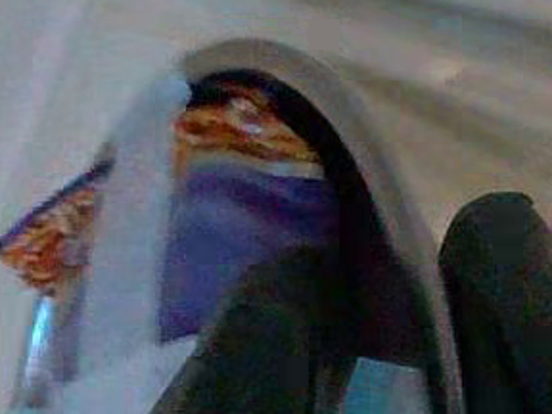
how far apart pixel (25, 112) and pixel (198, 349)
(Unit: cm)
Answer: Roughly 23.7 centimetres in a straight line.
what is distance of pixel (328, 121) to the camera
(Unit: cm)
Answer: Depth: 11.2 centimetres.
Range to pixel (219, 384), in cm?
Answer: It's 7.1 centimetres away.
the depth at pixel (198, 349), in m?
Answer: Its depth is about 0.080 metres.
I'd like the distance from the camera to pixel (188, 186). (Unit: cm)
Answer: The depth is 13.4 centimetres.
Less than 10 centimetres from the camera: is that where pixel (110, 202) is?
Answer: no
